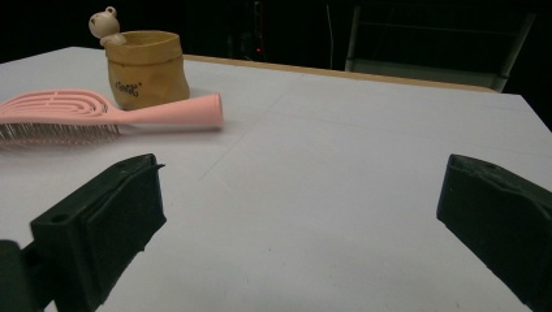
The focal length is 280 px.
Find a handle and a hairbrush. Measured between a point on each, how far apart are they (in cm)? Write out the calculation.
Handle: at (198, 111), depth: about 26.2 cm
Hairbrush: at (64, 116), depth: about 24.6 cm
Gap across the image: about 11.4 cm
Depth gap = 26.2 - 24.6 = 1.6 cm
Total distance = sqrt(gap across the image^2 + depth gap^2) = sqrt(11.4^2 + 1.6^2) = 11.5 cm
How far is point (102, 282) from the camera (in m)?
0.062
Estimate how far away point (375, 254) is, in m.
0.160
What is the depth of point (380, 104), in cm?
33.3
